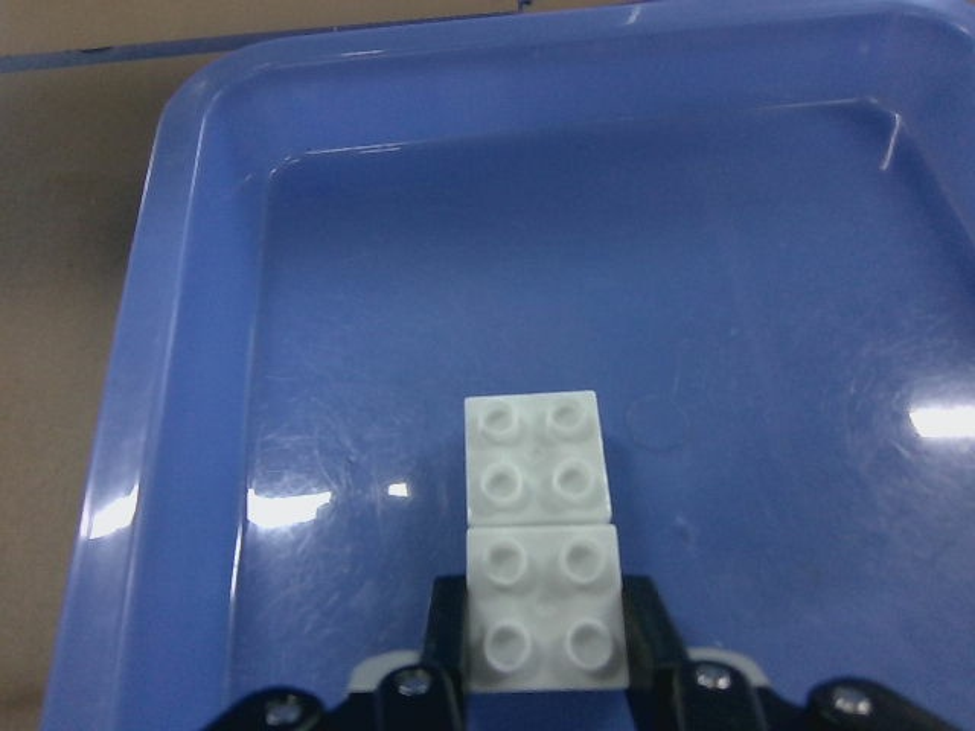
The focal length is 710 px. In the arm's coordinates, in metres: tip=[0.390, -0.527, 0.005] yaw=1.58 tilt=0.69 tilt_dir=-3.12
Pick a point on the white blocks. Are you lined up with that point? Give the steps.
White blocks: at (537, 535)
Spot straight below the gripper: (542, 620)
Offset right in the image: about -0.001 m
Offset up in the image: about 0.014 m
Image right, in the arm's axes = (cos(yaw), sin(yaw)) = (cos(1.58), sin(1.58)) = (-0.009, 1.000)
Image up, in the arm's axes = (-sin(yaw), cos(yaw)) = (-1.000, -0.009)
Move = offset right * image right + offset up * image up = -0.001 * (-0.009, 1.000) + 0.014 * (-1.000, -0.009) = (-0.014, -0.001) m
Goal = tip + move = (0.390, -0.527) + (-0.014, -0.001) = (0.376, -0.528) m
Distance to move = sqrt((-0.014)^2 + (-0.001)^2) = 0.014 m
Lined up (within 0.02 m)? 0.014 < 0.02, so yes
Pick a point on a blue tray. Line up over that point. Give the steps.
Blue tray: at (183, 381)
Spot straight below the gripper: (542, 620)
Offset right in the image: about -0.087 m
Offset up in the image: about 0.056 m
Image right, in the arm's axes = (cos(yaw), sin(yaw)) = (cos(1.58), sin(1.58)) = (-0.009, 1.000)
Image up, in the arm's axes = (-sin(yaw), cos(yaw)) = (-1.000, -0.009)
Move = offset right * image right + offset up * image up = -0.087 * (-0.009, 1.000) + 0.056 * (-1.000, -0.009) = (-0.055, -0.088) m
Goal = tip + move = (0.390, -0.527) + (-0.055, -0.088) = (0.335, -0.615) m
Distance to move = sqrt((-0.055)^2 + (-0.088)^2) = 0.104 m
Lined up before moving (within 0.02 m)? 0.104 >= 0.02, so no
